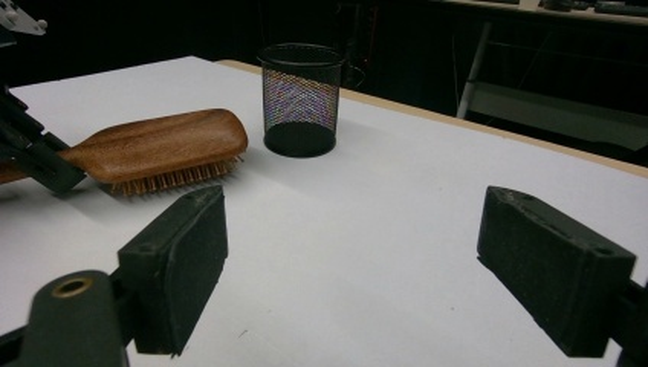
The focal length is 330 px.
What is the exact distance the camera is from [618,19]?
89.5 centimetres

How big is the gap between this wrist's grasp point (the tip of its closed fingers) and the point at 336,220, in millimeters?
162

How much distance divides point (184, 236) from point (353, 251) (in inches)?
7.26

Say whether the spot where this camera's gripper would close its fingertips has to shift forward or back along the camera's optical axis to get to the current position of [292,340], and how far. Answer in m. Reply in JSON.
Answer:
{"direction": "forward", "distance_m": 0.072}

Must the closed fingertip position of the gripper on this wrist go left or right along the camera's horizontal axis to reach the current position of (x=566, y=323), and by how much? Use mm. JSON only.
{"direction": "right", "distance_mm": 41}

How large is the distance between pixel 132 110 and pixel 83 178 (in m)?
0.200

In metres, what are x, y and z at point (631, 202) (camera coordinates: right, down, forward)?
(0.300, 0.019, 0.321)

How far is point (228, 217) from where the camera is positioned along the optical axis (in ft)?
0.879

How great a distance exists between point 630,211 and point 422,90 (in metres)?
1.908

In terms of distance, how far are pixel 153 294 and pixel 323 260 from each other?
0.581 feet

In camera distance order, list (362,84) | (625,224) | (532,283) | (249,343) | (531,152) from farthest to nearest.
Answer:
(362,84) → (531,152) → (625,224) → (249,343) → (532,283)

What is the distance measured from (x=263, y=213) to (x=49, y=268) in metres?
0.145

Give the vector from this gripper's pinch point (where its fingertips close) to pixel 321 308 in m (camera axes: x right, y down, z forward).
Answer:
(-0.010, 0.070, 0.090)

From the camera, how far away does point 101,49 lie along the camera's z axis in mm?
1265

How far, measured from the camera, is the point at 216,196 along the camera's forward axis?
3.52 inches

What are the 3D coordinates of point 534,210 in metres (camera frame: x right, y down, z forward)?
(0.052, 0.007, 0.082)

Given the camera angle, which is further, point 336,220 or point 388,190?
point 388,190

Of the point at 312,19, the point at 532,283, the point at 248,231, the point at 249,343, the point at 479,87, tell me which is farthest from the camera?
the point at 312,19

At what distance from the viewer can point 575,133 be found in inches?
54.73

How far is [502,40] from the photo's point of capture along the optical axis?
1.732 metres

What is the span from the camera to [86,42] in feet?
3.978

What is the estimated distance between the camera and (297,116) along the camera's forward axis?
330 millimetres

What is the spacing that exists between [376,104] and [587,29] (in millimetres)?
746

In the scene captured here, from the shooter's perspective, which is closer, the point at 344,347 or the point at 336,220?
the point at 344,347

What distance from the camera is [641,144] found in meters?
1.296

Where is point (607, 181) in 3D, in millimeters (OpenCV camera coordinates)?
(304, -2, 353)

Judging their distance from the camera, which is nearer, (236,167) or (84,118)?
(236,167)
